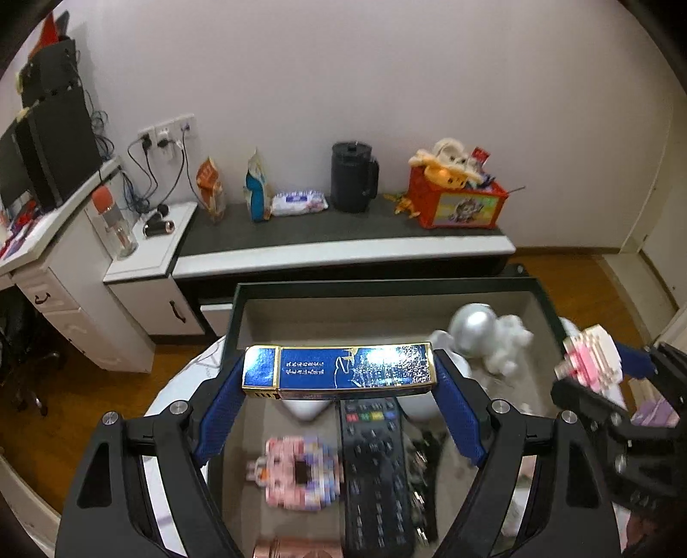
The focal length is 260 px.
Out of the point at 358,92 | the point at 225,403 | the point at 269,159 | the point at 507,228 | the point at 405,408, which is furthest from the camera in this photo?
the point at 507,228

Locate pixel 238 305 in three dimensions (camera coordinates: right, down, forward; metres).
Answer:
(-0.073, 0.017, 0.188)

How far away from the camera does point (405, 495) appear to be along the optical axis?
128 millimetres

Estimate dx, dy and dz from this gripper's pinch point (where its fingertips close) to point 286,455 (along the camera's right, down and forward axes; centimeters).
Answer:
(-3.1, 7.5, 0.9)

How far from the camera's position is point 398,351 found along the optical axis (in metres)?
0.105

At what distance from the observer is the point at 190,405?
72mm

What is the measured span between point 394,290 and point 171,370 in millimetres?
1074

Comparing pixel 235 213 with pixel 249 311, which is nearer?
pixel 249 311

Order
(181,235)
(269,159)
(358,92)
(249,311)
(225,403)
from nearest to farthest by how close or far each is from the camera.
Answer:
(225,403), (249,311), (358,92), (181,235), (269,159)

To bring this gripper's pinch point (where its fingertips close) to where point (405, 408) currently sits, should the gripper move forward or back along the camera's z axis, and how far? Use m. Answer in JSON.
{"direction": "forward", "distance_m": 0.041}

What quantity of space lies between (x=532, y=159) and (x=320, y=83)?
3.297ft

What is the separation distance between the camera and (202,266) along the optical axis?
2.372 ft

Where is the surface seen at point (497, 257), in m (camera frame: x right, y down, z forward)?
(0.595, -0.090, 0.846)

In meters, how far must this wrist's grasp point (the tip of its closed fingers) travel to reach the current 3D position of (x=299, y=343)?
0.099

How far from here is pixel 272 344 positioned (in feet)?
0.724

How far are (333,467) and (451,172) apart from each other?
0.787 metres

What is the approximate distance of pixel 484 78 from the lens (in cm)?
64.3

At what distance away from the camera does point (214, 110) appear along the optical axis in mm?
677

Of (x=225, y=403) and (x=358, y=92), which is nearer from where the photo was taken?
(x=225, y=403)

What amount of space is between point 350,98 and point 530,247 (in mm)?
1401

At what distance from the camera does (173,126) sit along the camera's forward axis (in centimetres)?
67.1

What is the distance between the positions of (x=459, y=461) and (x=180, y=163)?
107.1 centimetres

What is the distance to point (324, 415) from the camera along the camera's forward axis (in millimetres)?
182

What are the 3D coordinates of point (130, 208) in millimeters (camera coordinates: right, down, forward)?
(-834, -296, 800)

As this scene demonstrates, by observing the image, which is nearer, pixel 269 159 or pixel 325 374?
pixel 325 374

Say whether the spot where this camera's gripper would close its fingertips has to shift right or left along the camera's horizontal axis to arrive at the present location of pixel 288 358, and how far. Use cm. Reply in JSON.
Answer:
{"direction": "left", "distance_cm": 1.9}

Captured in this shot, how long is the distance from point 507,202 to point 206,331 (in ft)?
4.877
